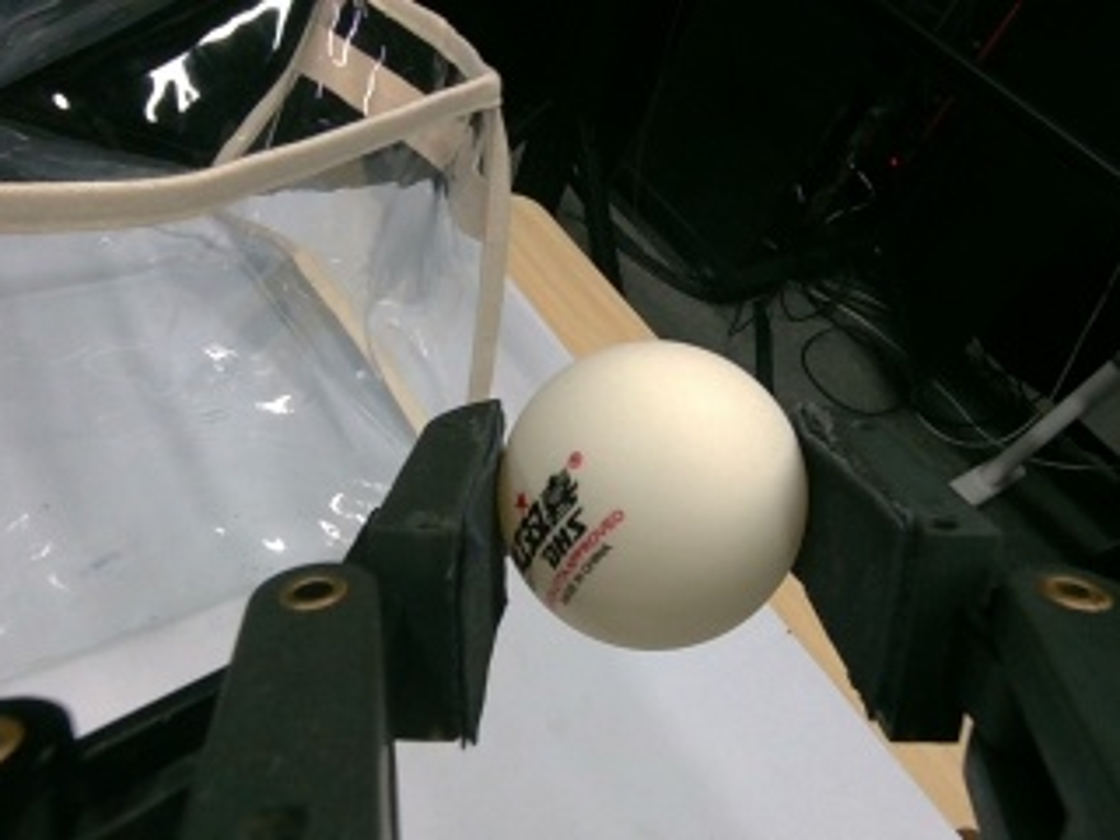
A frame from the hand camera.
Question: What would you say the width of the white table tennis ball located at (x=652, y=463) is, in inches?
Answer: 1.5 in

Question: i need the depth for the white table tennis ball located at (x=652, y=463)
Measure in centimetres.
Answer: 8.5 cm

